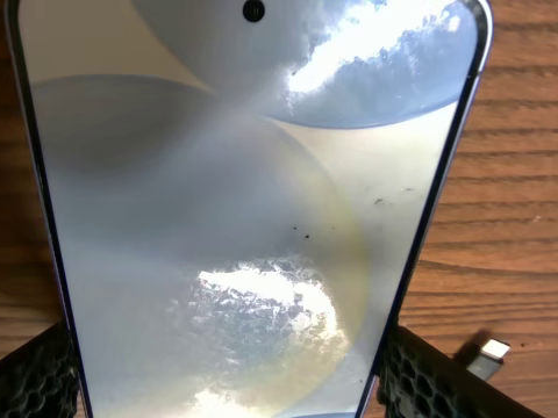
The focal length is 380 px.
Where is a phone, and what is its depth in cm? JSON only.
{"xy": [245, 122], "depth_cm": 6.3}
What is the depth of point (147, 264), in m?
0.075
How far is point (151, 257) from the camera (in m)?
0.074
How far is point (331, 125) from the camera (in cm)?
6.4
